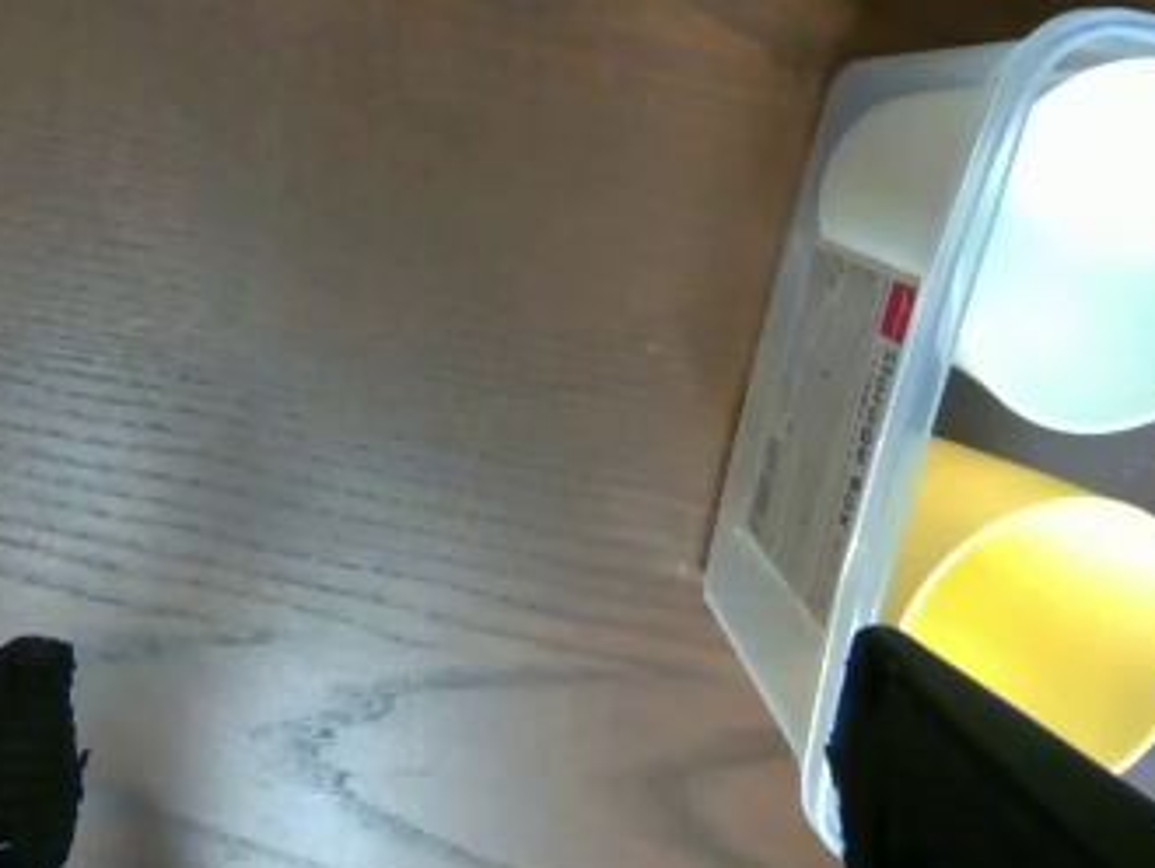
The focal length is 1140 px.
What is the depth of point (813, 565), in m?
0.26
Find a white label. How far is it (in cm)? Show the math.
Position in the image: (838, 355)
Edges: (777, 568), (862, 264)
Size in pixels = √((862 − 777)² + (568 − 264)²) = 316 px
Actual size ≈ 7.7 cm
Depth = focal length × actual size ÷ size in pixels = 1140 × 7.7 ÷ 316 = 27.8 cm
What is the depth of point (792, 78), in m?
0.30
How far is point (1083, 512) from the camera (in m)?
0.25
